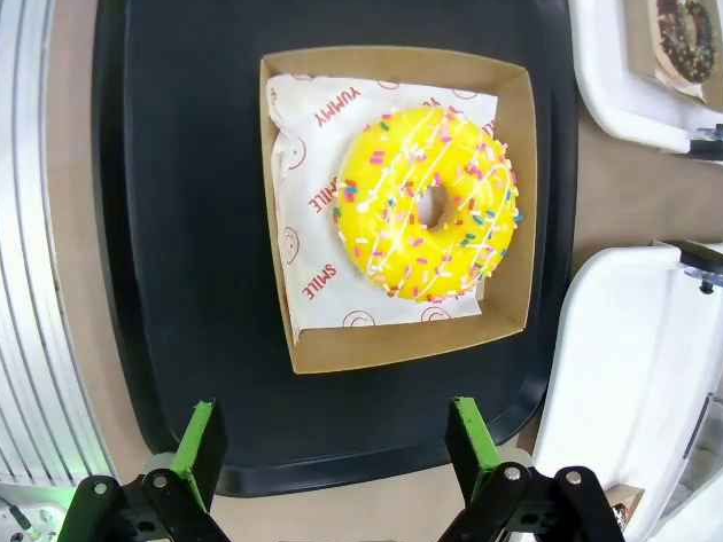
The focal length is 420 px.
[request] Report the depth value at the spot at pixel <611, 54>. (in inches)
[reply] 8.8 in, roughly.
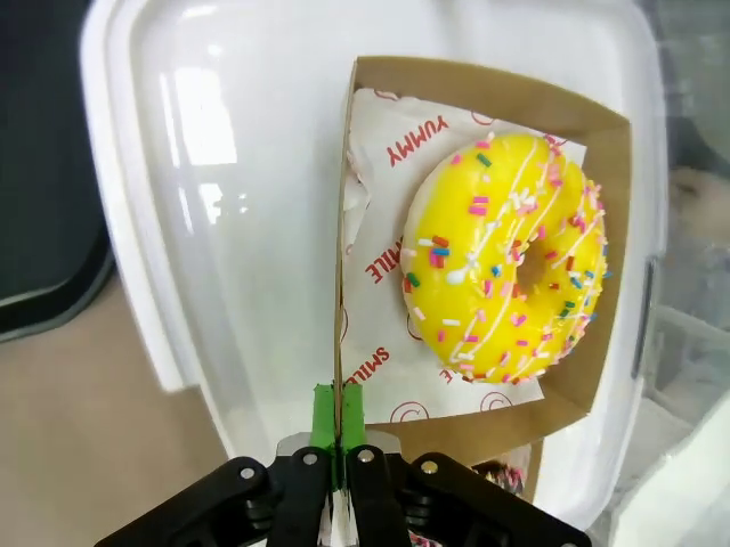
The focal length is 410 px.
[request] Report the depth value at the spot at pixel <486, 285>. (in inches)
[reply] 5.6 in, roughly.
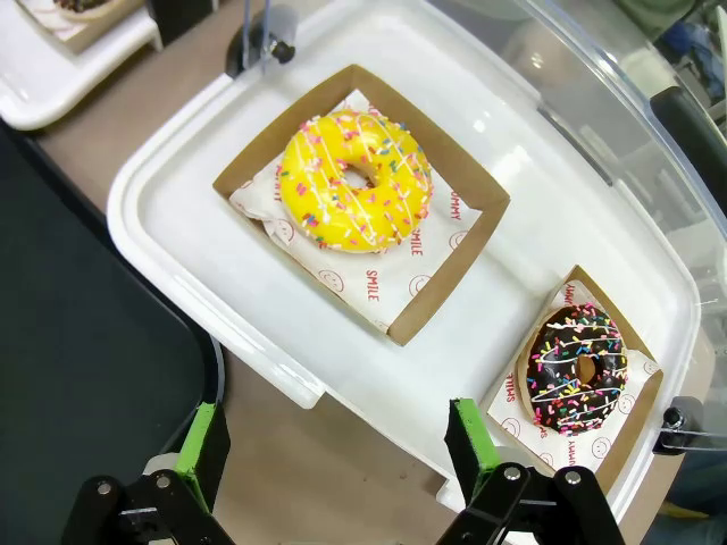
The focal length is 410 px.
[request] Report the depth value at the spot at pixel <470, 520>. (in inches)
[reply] 3.0 in, roughly.
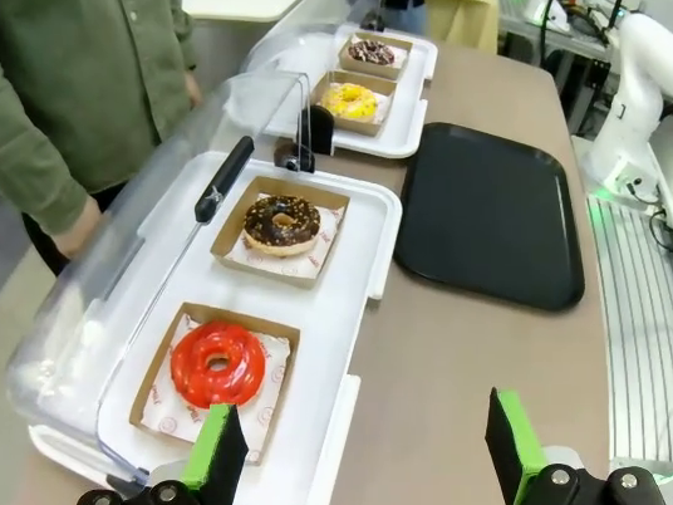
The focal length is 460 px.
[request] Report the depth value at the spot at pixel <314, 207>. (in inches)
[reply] 21.8 in, roughly.
